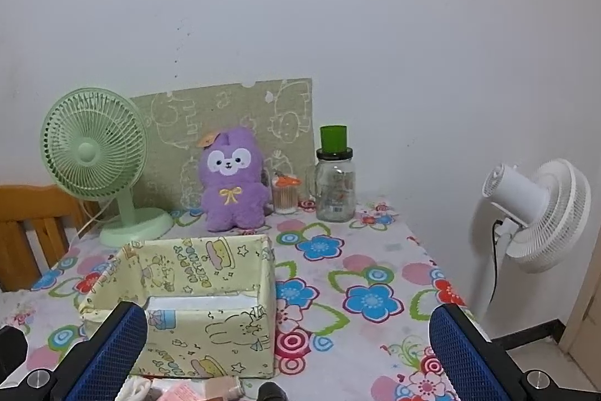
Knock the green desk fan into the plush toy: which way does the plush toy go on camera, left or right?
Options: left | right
right
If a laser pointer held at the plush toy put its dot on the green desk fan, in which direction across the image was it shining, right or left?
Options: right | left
left
